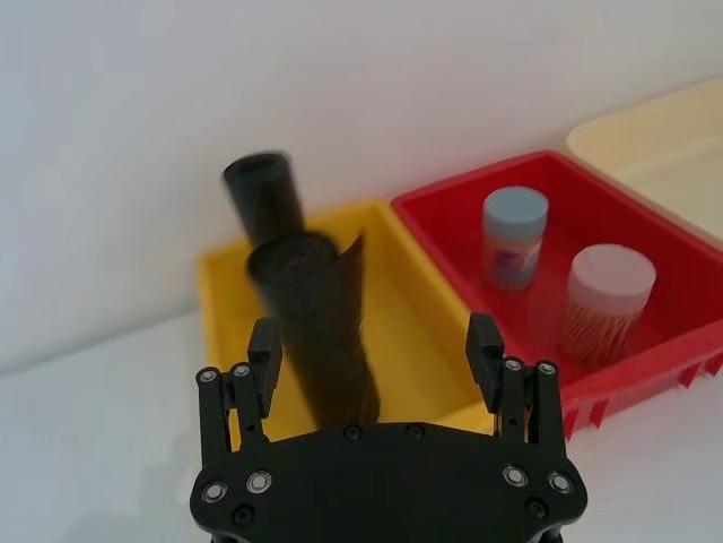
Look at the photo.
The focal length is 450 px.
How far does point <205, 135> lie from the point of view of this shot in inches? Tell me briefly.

Looks like 13.5 inches.

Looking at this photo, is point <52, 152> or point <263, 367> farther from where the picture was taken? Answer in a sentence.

I think point <52, 152>.

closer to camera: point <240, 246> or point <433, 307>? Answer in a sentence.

Pretty sure it's point <433, 307>.

